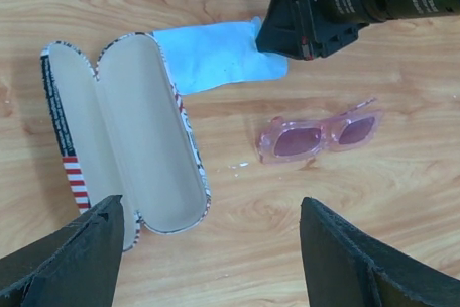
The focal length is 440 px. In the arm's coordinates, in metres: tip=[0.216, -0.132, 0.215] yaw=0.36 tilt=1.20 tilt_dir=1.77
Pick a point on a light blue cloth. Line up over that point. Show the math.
Light blue cloth: at (214, 58)
Where the gripper would land: (102, 243)
Error right in the picture ~ 0.086 m
Error up in the picture ~ 0.172 m
Picture right, in the arm's axes = (cos(yaw), sin(yaw)) = (cos(0.36), sin(0.36)) = (0.936, 0.352)
Picture up, in the arm's axes = (-sin(yaw), cos(yaw)) = (-0.352, 0.936)
Move = error right * picture right + error up * picture up = 0.086 * (0.936, 0.352) + 0.172 * (-0.352, 0.936) = (0.020, 0.191) m
New position = tip + move = (0.216, -0.132) + (0.020, 0.191) = (0.236, 0.059) m
Distance to move = sqrt(0.020**2 + 0.191**2) = 0.192 m
Lined up before the move (within 0.02 m)? 0.192 >= 0.02, so no
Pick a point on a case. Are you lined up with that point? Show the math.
Case: at (127, 146)
Where the gripper would land: (102, 243)
Error right in the picture ~ 0.012 m
Error up in the picture ~ 0.075 m
Picture right, in the arm's axes = (cos(yaw), sin(yaw)) = (cos(0.36), sin(0.36)) = (0.936, 0.352)
Picture up, in the arm's axes = (-sin(yaw), cos(yaw)) = (-0.352, 0.936)
Move = error right * picture right + error up * picture up = 0.012 * (0.936, 0.352) + 0.075 * (-0.352, 0.936) = (-0.015, 0.074) m
New position = tip + move = (0.216, -0.132) + (-0.015, 0.074) = (0.201, -0.058) m
Distance to move = sqrt((-0.015)**2 + 0.074**2) = 0.076 m
Lined up (within 0.02 m)? 0.076 >= 0.02, so no
